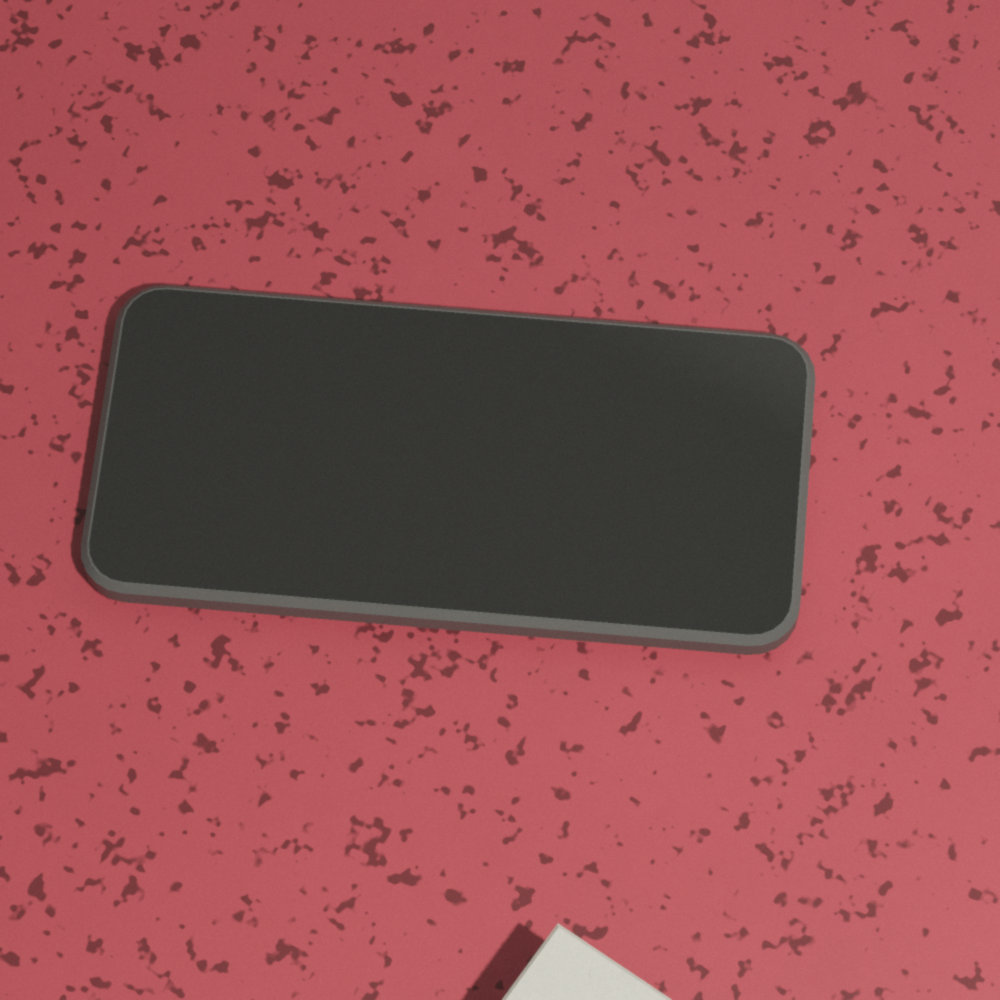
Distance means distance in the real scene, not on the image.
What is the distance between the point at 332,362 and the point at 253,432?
0.024 metres

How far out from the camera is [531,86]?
85.6 centimetres

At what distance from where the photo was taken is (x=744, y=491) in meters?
0.804

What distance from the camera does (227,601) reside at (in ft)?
2.613

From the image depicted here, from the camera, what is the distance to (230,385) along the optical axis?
816 mm

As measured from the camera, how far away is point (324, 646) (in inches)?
31.46

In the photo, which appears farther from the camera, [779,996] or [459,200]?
[459,200]

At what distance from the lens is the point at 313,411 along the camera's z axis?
0.813 meters

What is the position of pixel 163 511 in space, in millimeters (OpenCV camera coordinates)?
(-72, 2, 803)

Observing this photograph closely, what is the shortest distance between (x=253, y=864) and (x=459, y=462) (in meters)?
0.098

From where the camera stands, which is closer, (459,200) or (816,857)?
(816,857)

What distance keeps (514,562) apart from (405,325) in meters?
0.062

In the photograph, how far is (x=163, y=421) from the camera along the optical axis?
81.2cm

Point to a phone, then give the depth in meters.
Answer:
[453, 469], 0.807 meters

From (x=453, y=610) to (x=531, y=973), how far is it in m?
0.090

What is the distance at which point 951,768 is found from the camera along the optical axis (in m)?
0.786

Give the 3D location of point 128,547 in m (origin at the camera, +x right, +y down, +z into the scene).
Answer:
(-0.079, 0.010, 0.800)
